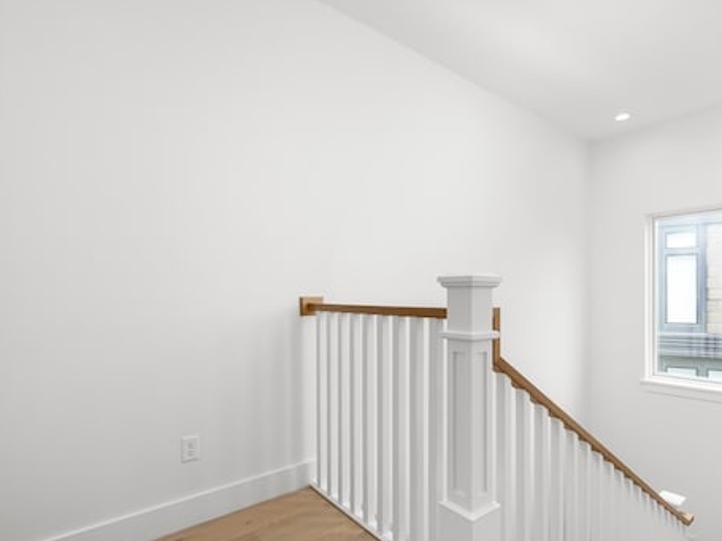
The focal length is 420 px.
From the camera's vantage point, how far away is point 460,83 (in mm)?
3003

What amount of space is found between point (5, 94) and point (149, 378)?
3.58 ft

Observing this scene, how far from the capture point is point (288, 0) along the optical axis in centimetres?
223

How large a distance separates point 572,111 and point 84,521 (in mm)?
4057

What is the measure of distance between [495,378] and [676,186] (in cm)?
326

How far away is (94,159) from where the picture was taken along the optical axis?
170cm

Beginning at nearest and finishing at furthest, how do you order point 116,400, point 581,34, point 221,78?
point 116,400
point 221,78
point 581,34

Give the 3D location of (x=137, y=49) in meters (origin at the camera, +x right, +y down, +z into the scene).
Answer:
(-0.87, -0.87, 1.82)

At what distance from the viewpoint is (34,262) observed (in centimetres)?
158

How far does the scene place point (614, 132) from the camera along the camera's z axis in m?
3.84

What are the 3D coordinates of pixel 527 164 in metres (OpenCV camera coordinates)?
(1.41, -0.88, 3.47)

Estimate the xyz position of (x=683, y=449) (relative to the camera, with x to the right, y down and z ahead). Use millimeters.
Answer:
(2722, 1514, 3238)

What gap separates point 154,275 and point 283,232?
1.95 ft

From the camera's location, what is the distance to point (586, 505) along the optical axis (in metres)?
1.68

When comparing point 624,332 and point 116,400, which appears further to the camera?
point 624,332

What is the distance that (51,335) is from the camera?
1591mm

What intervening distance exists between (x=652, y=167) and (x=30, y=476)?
4592 millimetres

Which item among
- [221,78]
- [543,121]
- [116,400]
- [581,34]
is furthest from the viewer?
[543,121]

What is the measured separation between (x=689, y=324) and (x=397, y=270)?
2.89 metres

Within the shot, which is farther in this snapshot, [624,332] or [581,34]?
[624,332]

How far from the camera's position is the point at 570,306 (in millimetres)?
3768

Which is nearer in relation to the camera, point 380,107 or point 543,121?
point 380,107

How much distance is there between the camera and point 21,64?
1600 mm
